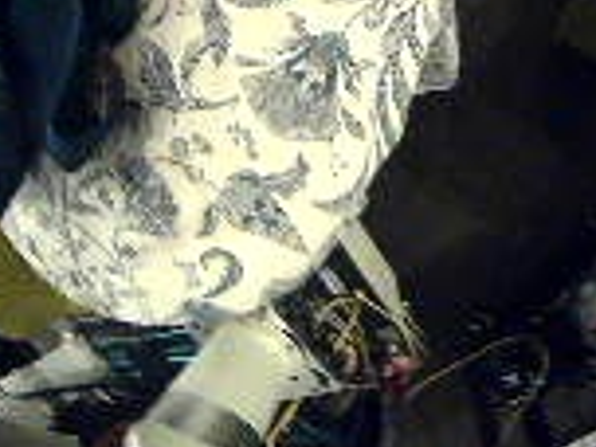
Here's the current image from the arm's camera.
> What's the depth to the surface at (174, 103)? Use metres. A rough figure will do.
about 0.24 metres
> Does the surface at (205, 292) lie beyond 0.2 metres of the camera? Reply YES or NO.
YES
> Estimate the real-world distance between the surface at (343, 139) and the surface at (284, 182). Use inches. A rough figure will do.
about 2 inches
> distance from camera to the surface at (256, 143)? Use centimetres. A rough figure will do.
about 23 centimetres
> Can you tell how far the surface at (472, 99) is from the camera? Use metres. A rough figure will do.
about 0.87 metres
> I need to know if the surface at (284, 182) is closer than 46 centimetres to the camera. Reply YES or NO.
YES
